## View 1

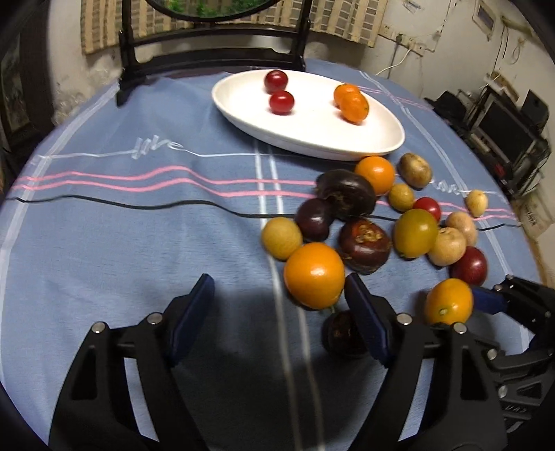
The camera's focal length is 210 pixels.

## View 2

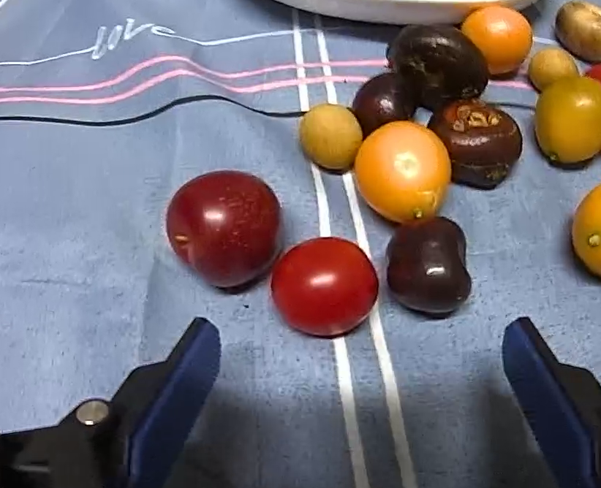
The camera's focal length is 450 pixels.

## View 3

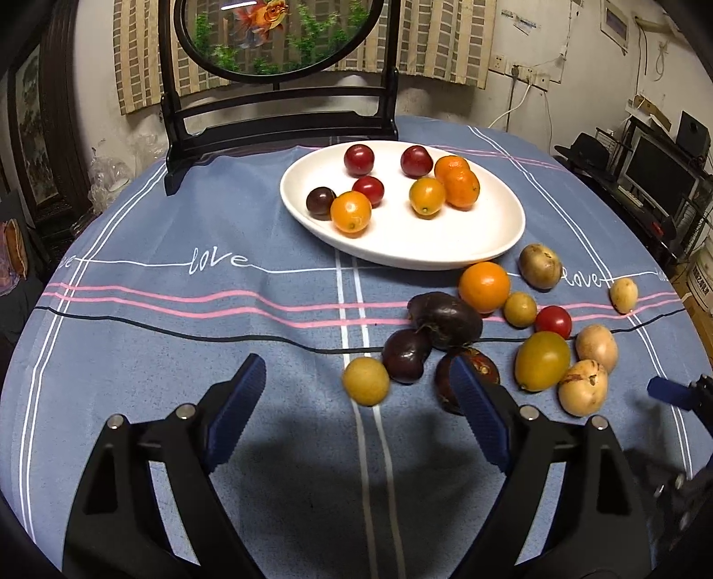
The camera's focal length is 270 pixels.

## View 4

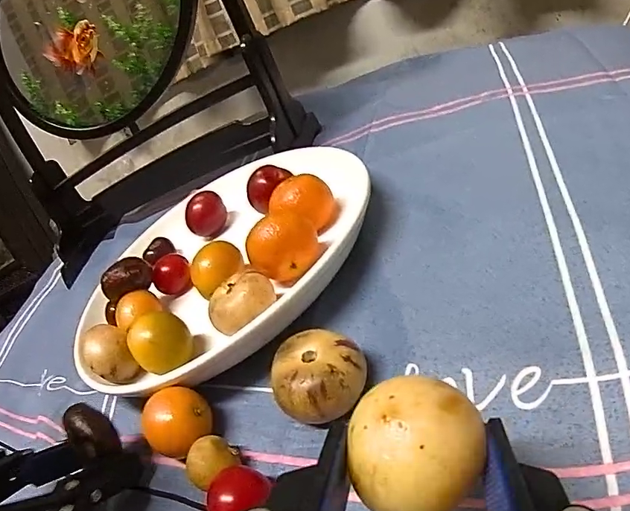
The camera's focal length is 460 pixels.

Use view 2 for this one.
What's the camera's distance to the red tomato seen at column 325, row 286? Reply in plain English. It's about 131 millimetres away.
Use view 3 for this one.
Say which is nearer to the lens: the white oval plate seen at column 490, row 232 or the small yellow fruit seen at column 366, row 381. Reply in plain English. The small yellow fruit.
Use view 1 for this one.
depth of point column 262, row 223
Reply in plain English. Roughly 157 millimetres from the viewpoint.
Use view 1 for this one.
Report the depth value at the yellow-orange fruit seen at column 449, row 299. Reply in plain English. 95 millimetres from the camera.
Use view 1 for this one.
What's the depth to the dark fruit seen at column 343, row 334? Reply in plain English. About 97 millimetres from the camera.
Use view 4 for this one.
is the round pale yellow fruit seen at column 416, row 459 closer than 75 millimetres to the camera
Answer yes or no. no
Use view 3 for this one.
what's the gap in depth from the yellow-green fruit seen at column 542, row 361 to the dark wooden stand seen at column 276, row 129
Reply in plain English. The dark wooden stand seen at column 276, row 129 sits 229 millimetres further back.
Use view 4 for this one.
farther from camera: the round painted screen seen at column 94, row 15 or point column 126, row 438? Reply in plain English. The farther one is the round painted screen seen at column 94, row 15.
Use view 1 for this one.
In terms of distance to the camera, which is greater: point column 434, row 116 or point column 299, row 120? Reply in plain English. point column 434, row 116
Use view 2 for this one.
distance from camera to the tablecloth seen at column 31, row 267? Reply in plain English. Around 163 millimetres.
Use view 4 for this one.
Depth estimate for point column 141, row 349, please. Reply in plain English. It's roughly 254 millimetres from the lens.
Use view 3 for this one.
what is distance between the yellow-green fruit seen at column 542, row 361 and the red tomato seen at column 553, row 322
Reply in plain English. Around 46 millimetres, point to point.
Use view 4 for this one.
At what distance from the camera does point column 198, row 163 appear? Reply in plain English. Estimated at 506 millimetres.
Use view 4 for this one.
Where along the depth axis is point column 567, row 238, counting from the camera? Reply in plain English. 206 millimetres or so.
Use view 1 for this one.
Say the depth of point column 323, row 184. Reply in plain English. Looks like 151 millimetres.
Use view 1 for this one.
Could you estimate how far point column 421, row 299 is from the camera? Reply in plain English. About 134 millimetres from the camera.
